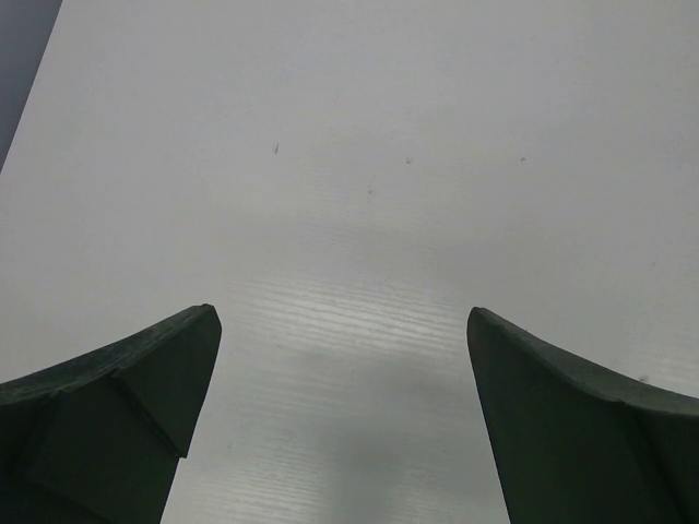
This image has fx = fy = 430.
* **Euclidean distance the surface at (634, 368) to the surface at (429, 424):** 12.8 centimeters
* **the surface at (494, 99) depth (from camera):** 29.8 centimeters
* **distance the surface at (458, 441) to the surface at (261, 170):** 21.7 centimeters
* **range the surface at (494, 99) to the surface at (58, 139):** 32.0 centimeters
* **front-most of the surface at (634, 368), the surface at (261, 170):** the surface at (634, 368)
